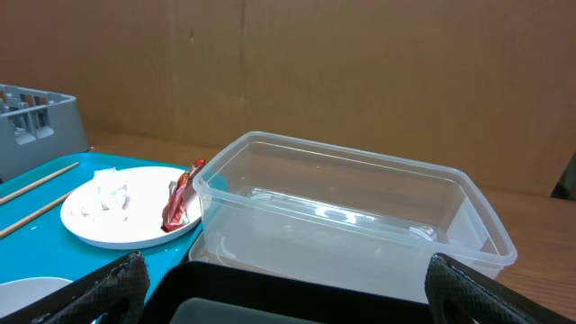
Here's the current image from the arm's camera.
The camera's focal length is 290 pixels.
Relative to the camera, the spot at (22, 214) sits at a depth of 37.9 cm.
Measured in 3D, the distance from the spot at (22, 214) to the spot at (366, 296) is 43.7 cm.
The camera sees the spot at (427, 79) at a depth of 53.9 cm.
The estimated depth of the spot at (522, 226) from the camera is 48.8 cm.
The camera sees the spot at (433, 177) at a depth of 40.8 cm.
